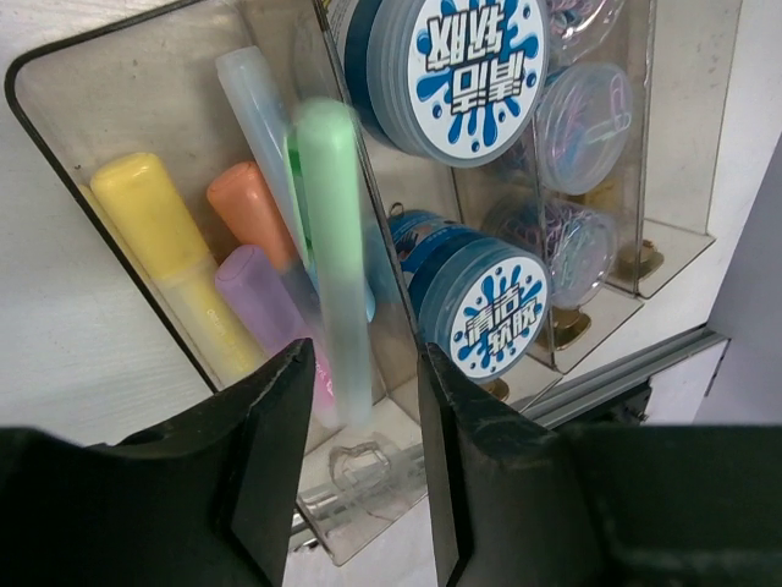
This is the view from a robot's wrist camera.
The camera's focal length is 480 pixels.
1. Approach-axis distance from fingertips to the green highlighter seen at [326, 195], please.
about 1.6 inches
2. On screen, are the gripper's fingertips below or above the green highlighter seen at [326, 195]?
below
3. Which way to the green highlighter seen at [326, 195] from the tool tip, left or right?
left
